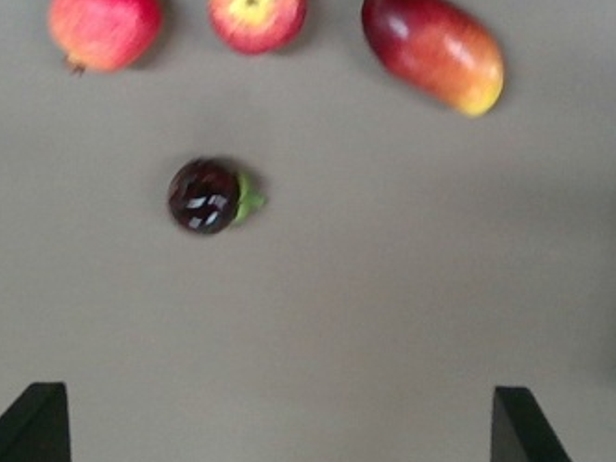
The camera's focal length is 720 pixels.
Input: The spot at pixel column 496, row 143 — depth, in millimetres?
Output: 568mm.
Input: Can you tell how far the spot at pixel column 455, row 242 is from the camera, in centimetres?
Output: I'd estimate 59.9cm.
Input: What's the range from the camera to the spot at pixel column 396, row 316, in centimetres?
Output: Roughly 62.6cm from the viewpoint.
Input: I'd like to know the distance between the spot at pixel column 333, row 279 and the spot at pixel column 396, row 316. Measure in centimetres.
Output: roughly 6.3cm
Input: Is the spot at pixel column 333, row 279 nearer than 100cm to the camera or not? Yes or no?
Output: Yes.
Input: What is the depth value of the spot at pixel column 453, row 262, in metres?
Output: Around 0.605m.
